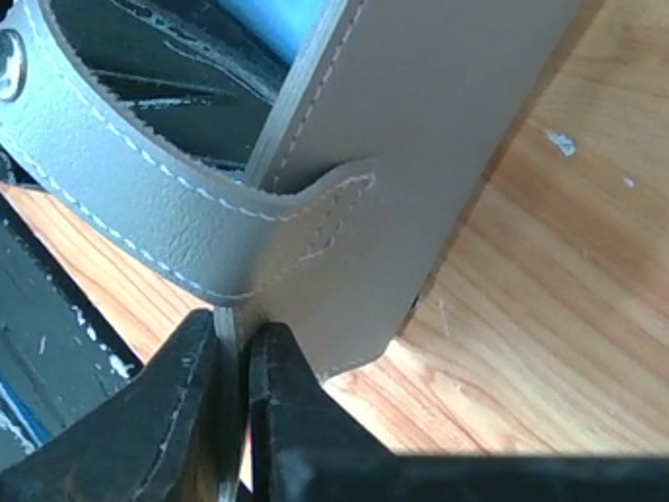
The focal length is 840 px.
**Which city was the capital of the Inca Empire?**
Cusco

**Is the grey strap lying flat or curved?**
Curved

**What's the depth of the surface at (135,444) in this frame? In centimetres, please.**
8.6

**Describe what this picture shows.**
A close-up of dark gripper fingers at the edge of a grey, stitched leather-like item with a strap, above a wood-grain surface.

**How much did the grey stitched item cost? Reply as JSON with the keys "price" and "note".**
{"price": null, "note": "The photo doesn't show what it cost, so I can't tell."}

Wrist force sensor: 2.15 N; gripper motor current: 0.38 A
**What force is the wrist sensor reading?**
2.15 N

